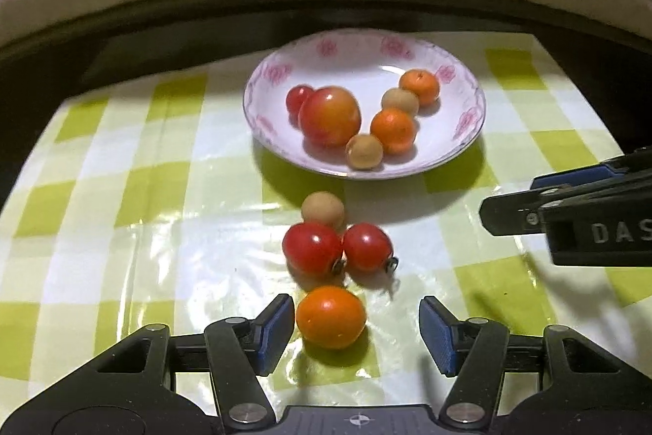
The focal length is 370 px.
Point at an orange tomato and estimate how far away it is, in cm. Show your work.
Position in the image: (331, 318)
Edges: (300, 302), (361, 332)
Size in the image = sqrt((361 - 300)^2 + (332 - 302)^2) = 68 px
Real size: about 3.4 cm
Distance from the camera = focal length * real size / size in the image = 370 * 3.4 / 68 = 18.5 cm
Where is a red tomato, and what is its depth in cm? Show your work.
Position in the image: (311, 247)
Edges: (282, 249), (342, 249)
Size in the image = 342 - 282 = 60 px
Real size: about 3.3 cm
Distance from the camera = focal length * real size / size in the image = 370 * 3.3 / 60 = 20.4 cm
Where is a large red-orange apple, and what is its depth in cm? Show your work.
Position in the image: (331, 111)
Edges: (299, 116), (360, 116)
Size in the image = 360 - 299 = 61 px
Real size: about 4.1 cm
Distance from the camera = focal length * real size / size in the image = 370 * 4.1 / 61 = 24.9 cm
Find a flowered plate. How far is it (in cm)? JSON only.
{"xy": [366, 61], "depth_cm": 31.4}
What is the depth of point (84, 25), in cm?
27.1
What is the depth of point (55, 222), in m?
0.215
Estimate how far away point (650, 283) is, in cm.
20.6
